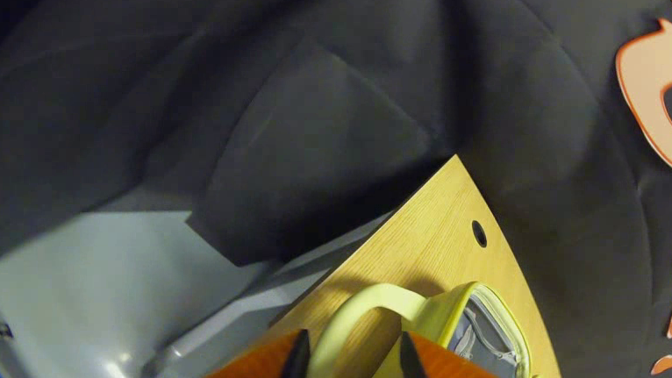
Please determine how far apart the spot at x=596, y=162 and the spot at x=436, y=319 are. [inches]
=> 19.5 in
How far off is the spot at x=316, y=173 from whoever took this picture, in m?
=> 0.742 m
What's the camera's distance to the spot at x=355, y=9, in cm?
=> 44.0 cm
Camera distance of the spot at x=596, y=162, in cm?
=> 36.4 cm
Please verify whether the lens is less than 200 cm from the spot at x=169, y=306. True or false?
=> true
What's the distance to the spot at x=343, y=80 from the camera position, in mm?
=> 568 mm
